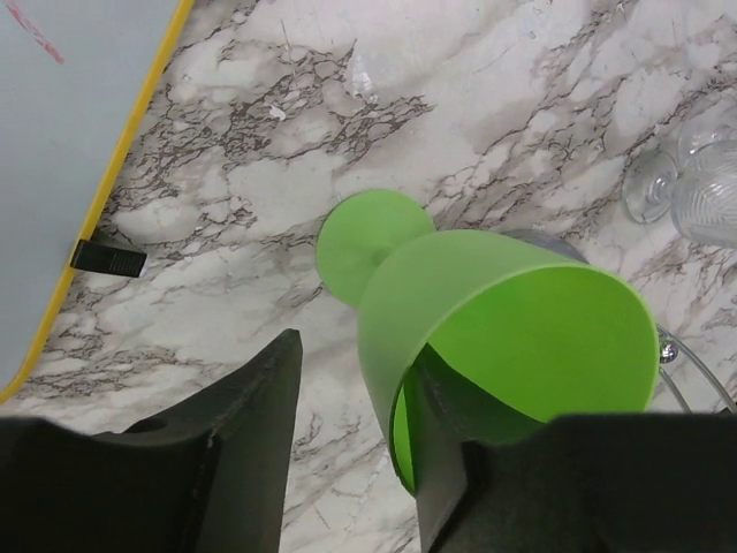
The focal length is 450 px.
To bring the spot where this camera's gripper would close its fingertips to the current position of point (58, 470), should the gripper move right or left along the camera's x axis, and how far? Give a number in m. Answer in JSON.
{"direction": "left", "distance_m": 0.020}

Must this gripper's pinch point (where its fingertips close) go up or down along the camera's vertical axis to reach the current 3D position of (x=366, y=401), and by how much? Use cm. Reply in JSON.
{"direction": "down", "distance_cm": 6.2}

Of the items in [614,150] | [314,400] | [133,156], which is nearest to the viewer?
[133,156]

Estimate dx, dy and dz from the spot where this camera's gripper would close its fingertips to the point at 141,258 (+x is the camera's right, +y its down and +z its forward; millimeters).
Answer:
(-102, -30, 63)

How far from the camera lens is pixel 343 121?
252 mm

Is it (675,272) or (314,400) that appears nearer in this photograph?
(314,400)

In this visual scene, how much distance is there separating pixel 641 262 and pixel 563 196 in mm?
106

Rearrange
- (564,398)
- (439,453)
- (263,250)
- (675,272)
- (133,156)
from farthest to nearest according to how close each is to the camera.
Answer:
(675,272) → (263,250) → (133,156) → (564,398) → (439,453)

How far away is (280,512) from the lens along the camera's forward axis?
4.39 inches

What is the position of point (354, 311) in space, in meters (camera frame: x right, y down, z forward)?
(-0.012, 0.019, 0.285)

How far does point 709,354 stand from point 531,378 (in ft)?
1.207

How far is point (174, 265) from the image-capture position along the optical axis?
0.241 m

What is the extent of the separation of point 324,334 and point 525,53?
21.6 cm

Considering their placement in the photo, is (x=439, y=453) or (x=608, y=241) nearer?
(x=439, y=453)

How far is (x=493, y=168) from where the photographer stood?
0.293m

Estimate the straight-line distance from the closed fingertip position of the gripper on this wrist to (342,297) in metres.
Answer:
0.127

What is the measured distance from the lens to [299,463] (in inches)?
11.86

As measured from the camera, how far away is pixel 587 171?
0.320m

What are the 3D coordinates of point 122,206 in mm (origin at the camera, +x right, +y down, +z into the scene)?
(-125, -38, 224)

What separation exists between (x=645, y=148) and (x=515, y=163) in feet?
0.385

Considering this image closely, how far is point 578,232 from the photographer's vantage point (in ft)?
1.090

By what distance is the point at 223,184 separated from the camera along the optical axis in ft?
0.783

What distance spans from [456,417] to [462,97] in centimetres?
24.0

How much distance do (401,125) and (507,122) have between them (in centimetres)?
7.4

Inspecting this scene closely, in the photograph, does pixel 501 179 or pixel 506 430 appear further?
pixel 501 179

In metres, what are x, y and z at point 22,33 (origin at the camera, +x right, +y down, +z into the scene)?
(-0.112, -0.079, 0.143)

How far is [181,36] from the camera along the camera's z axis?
214 millimetres
